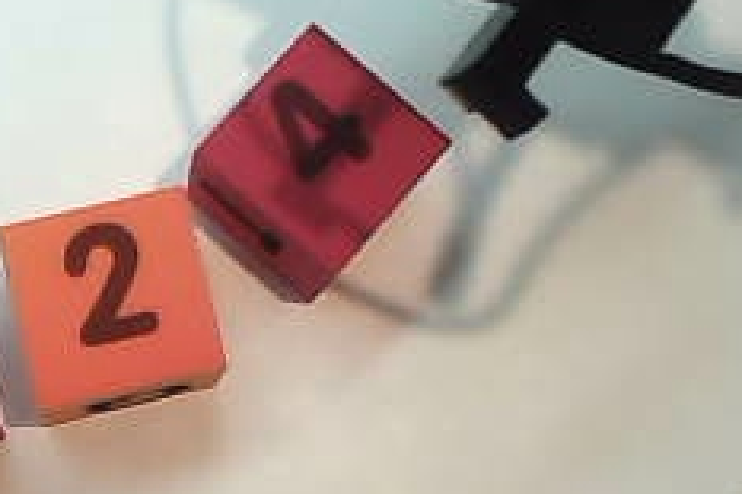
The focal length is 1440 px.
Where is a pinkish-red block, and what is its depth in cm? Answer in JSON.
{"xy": [323, 151], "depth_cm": 38.6}
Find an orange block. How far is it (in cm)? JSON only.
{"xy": [109, 288], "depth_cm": 37.9}
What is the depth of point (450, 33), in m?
0.45
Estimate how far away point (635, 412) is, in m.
0.43
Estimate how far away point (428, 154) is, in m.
0.39
